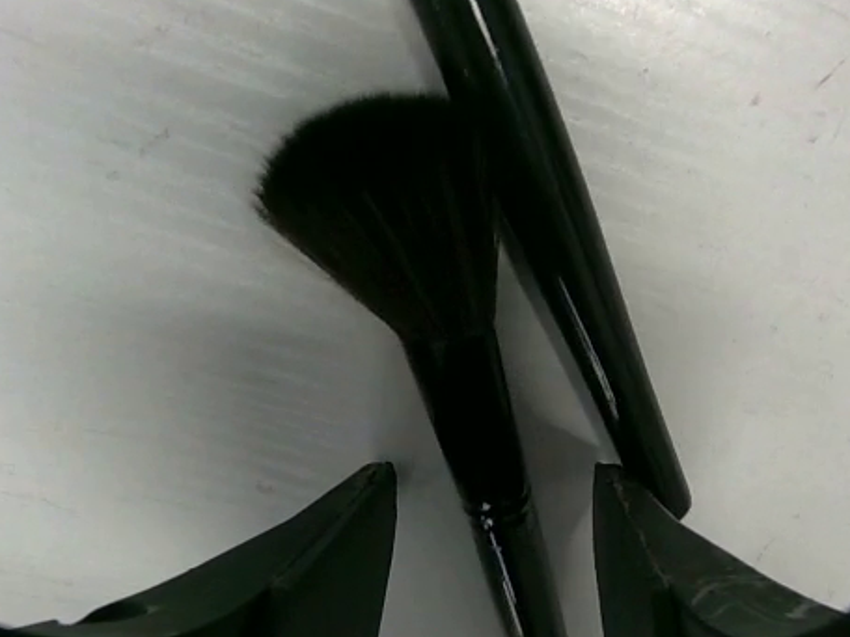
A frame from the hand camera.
(1) What's the fingertip-to-target distance if the target is the fan brush seen at (x=438, y=297)?
a. 2 inches b. 3 inches
Solution: a
